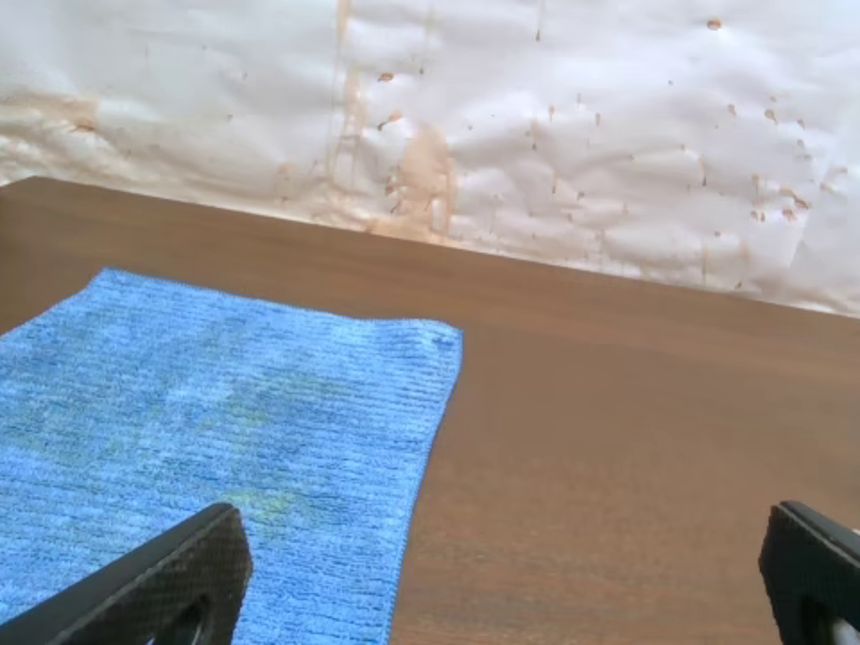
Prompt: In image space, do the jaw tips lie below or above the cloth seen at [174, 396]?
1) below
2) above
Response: 1

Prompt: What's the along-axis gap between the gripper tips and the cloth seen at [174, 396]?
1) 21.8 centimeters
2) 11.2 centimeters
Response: 1

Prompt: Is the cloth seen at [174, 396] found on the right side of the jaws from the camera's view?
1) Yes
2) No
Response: 2

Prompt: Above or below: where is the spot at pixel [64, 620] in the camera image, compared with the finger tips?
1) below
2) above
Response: 1

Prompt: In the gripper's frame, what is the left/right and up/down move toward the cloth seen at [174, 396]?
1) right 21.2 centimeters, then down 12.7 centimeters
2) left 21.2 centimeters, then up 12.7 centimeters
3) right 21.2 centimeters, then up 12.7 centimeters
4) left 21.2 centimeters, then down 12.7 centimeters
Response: 4

